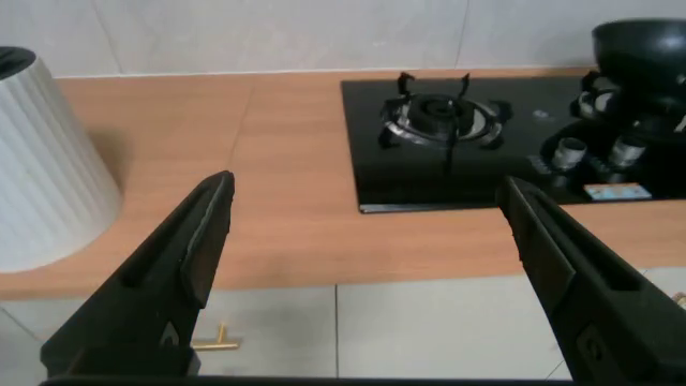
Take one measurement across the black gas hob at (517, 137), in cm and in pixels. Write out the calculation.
Real size ≈ 47.2 cm
Opposite edges: (350, 145), (626, 133)
Apparent size = √((626 - 350)² + (145 - 133)²) = 276 px
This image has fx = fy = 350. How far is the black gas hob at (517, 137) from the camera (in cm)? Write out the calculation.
Distance = focal length · real size / apparent size = 350 · 47.2 / 276 = 59.9 cm
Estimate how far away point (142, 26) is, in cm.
73.7
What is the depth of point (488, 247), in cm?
42.1
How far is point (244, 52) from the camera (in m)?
0.782
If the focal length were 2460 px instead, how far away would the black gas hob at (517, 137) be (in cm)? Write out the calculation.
Distance = focal length · real size / apparent size = 2460 · 47.2 / 276 = 420.7 cm
